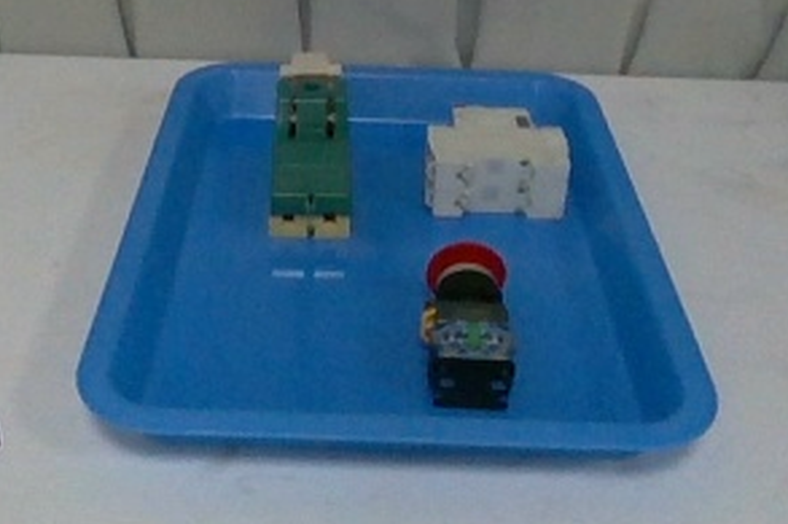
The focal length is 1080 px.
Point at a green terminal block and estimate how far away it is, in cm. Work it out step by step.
Location: (310, 124)
Edge pixels: (275, 146), (348, 146)
Apparent size = 348 - 275 = 73 px
Physical size: about 4.0 cm
Depth = focal length * physical size / apparent size = 1080 * 4.0 / 73 = 59.2 cm
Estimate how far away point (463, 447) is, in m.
0.410
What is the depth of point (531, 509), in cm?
42.0
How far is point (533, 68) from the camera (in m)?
0.744
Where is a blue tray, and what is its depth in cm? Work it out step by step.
Location: (240, 334)
Edge pixels: (120, 251), (663, 265)
Apparent size = sqrt((663 - 120)^2 + (265 - 251)^2) = 543 px
Physical size: about 25.6 cm
Depth = focal length * physical size / apparent size = 1080 * 25.6 / 543 = 50.9 cm
